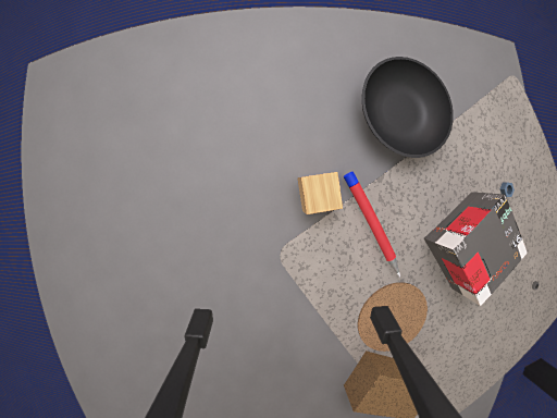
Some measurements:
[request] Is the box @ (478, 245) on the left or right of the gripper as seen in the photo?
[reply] right
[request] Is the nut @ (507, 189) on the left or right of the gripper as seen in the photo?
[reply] right
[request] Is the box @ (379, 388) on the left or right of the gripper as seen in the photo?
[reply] right
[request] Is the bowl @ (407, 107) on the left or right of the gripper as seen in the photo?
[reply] right
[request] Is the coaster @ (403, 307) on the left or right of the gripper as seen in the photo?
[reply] right
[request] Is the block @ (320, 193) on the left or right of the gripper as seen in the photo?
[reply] right
